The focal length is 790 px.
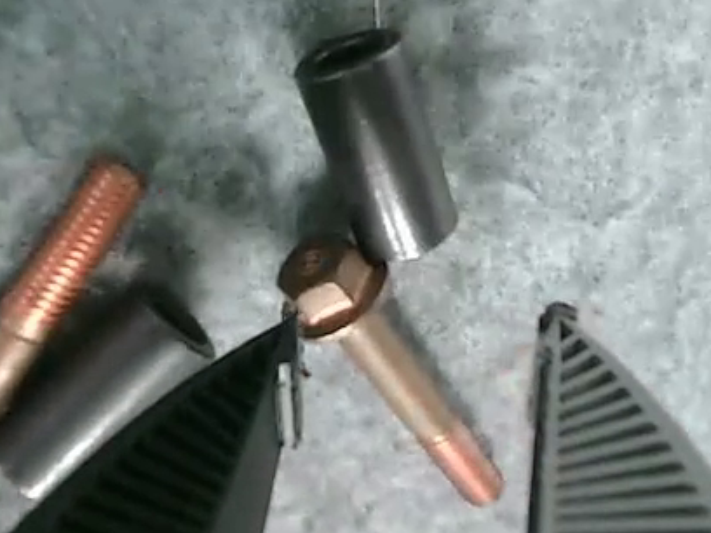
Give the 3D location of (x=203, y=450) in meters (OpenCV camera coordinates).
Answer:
(-0.020, 0.024, 0.103)

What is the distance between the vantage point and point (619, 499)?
0.089 m

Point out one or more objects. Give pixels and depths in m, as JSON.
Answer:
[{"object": "copper bolt", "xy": [394, 377], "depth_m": 0.146}, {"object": "dark sleeve", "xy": [380, 145], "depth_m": 0.120}]

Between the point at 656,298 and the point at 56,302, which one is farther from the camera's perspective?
the point at 656,298

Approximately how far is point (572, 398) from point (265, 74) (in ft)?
0.220

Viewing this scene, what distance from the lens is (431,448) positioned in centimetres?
15.8

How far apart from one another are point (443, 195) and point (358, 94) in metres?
0.024

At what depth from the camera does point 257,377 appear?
0.117 meters

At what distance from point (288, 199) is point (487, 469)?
7.4 centimetres

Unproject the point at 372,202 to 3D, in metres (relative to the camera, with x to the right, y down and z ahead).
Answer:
(0.003, -0.010, 0.125)

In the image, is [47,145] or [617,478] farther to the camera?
[47,145]

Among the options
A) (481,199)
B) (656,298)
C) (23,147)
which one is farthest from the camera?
(656,298)

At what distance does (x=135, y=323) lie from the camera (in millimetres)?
117

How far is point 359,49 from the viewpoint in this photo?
11.9 centimetres

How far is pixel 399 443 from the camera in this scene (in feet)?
0.534

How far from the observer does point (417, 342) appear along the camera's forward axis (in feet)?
0.508

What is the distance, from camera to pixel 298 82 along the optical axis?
0.120 m
